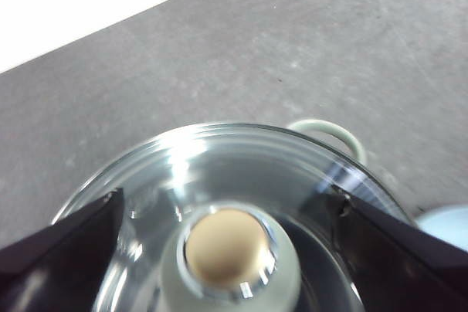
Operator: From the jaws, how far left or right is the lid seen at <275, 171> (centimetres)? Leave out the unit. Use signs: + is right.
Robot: 3.6
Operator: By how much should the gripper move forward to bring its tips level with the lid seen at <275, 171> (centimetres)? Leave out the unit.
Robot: 11.9
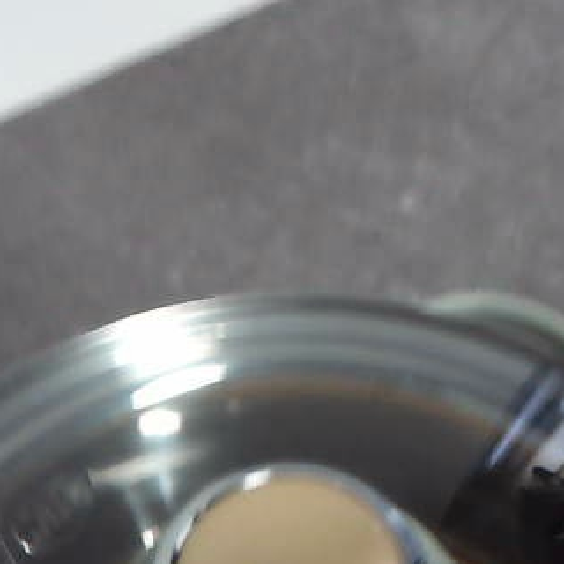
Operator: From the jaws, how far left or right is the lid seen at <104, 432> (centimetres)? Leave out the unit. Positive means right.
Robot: -4.3
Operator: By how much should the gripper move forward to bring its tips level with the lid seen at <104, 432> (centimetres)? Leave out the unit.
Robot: 8.8
